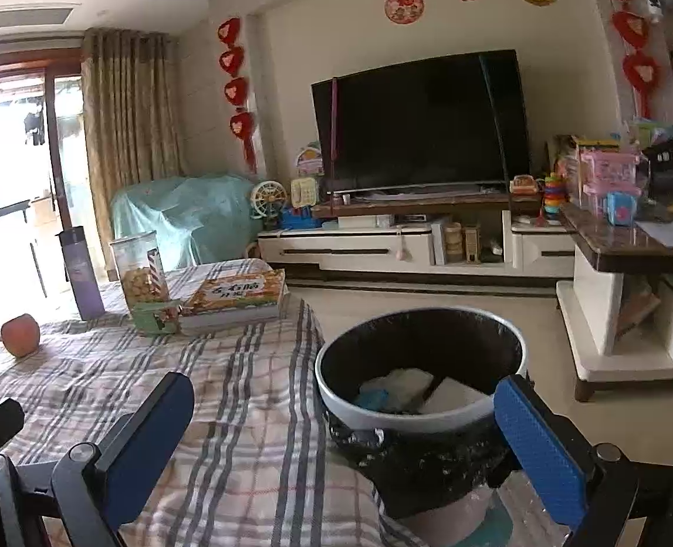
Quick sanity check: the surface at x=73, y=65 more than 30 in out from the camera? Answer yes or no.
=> yes
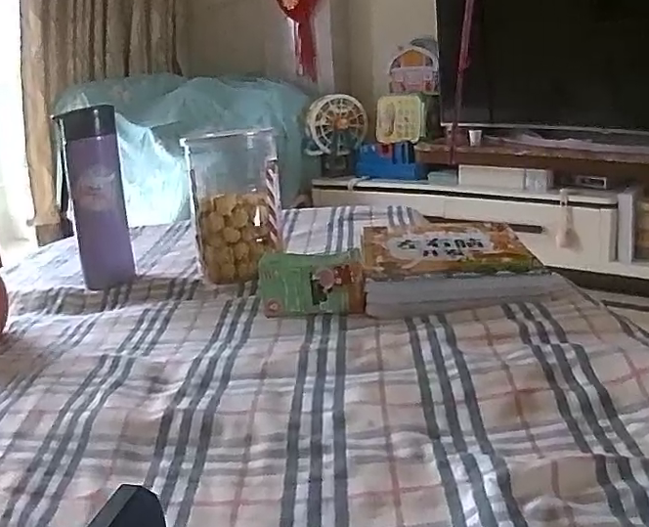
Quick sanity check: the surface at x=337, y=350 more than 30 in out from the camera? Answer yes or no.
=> no
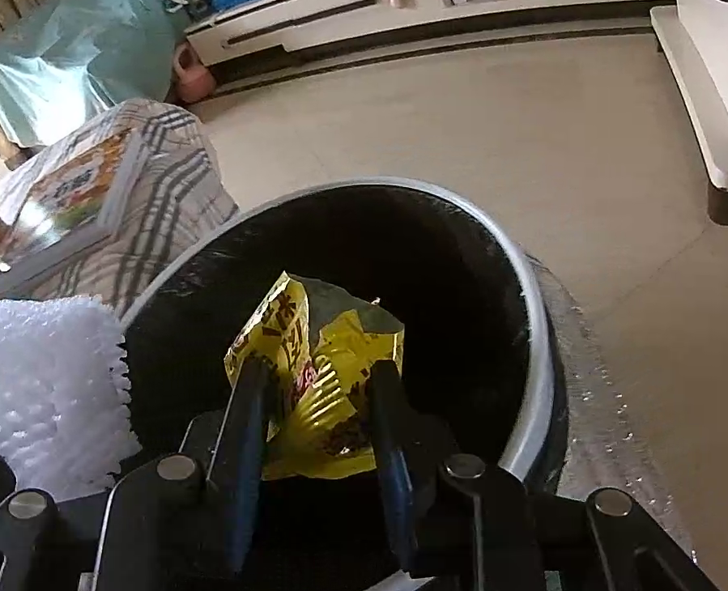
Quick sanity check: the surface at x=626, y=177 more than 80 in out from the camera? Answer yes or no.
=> no
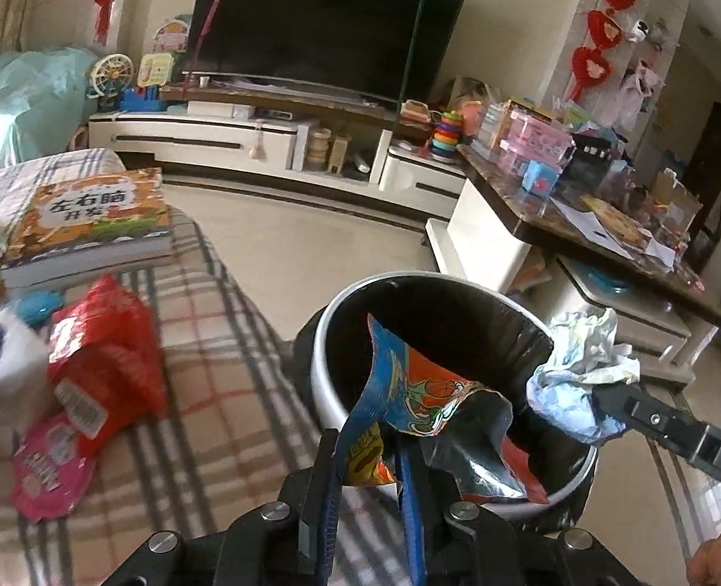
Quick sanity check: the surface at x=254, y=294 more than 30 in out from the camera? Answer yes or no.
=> yes
